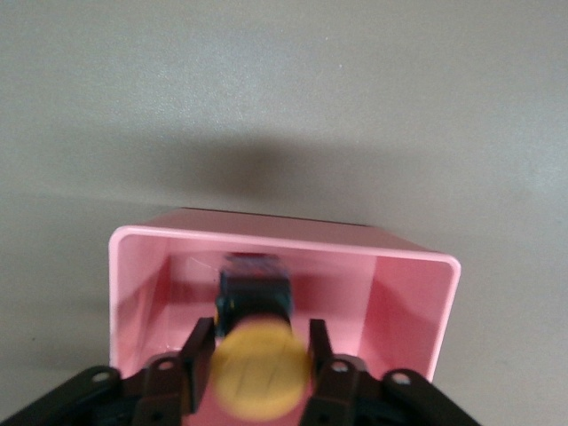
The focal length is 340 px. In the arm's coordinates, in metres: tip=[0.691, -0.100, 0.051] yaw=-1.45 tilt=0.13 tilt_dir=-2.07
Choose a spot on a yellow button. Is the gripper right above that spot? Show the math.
Yellow button: at (259, 379)
Where the gripper would land: (263, 339)
Gap right in the picture: about -0.002 m
Gap up in the picture: about 0.004 m
Picture right, in the arm's axes = (cos(yaw), sin(yaw)) = (cos(-1.45), sin(-1.45)) = (0.121, -0.993)
Picture up, in the arm's axes = (-sin(yaw), cos(yaw)) = (0.993, 0.121)
Move = gap right * picture right + gap up * picture up = -0.002 * (0.121, -0.993) + 0.004 * (0.993, 0.121) = (0.004, 0.002) m
New position = tip + move = (0.691, -0.100) + (0.004, 0.002) = (0.695, -0.098) m
Length of the move = sqrt(0.004^2 + 0.002^2) = 0.004 m
Lined up (within 0.02 m)? 0.004 < 0.02, so yes
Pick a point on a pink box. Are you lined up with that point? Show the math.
Pink box: at (382, 290)
Where the gripper would land: (263, 339)
Gap right in the picture: about 0.076 m
Gap up in the picture: about 0.003 m
Picture right, in the arm's axes = (cos(yaw), sin(yaw)) = (cos(-1.45), sin(-1.45)) = (0.121, -0.993)
Picture up, in the arm's axes = (-sin(yaw), cos(yaw)) = (0.993, 0.121)
Move = gap right * picture right + gap up * picture up = 0.076 * (0.121, -0.993) + 0.003 * (0.993, 0.121) = (0.012, -0.075) m
New position = tip + move = (0.691, -0.100) + (0.012, -0.075) = (0.703, -0.175) m
Length of the move = sqrt(0.012^2 + (-0.075)^2) = 0.076 m
Lined up (within 0.02 m)? 0.076 >= 0.02, so no
